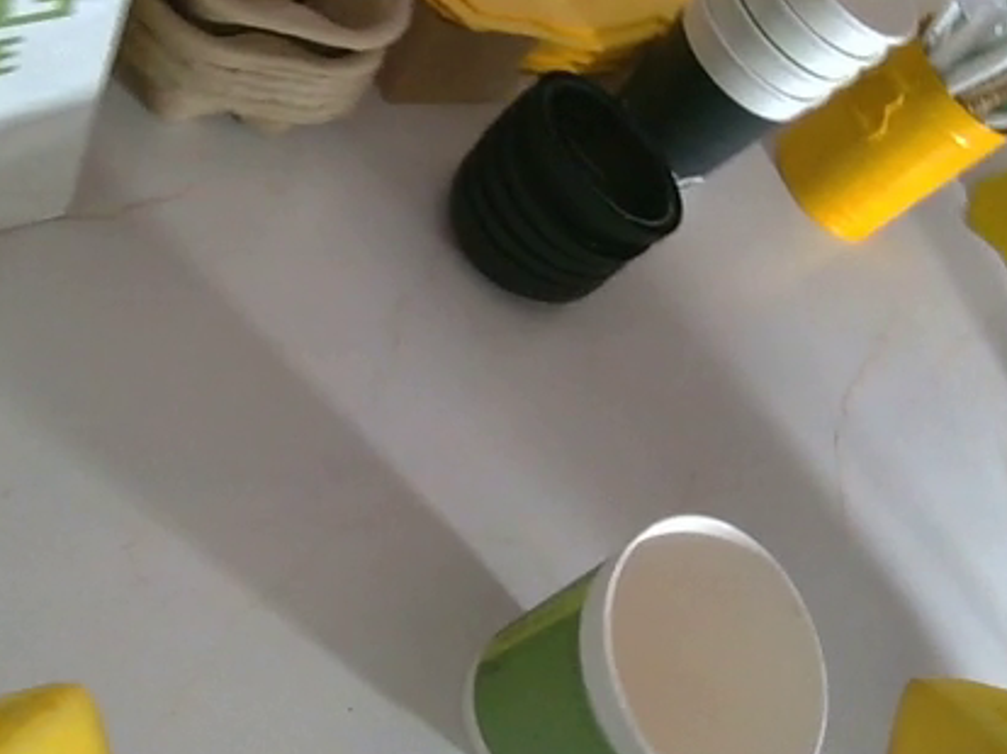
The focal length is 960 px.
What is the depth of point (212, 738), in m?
0.311
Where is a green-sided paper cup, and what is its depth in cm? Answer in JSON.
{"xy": [665, 679], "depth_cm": 30.1}
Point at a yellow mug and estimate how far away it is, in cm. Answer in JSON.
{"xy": [864, 156], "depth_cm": 58.4}
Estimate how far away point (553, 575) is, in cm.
40.5
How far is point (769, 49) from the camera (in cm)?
43.5
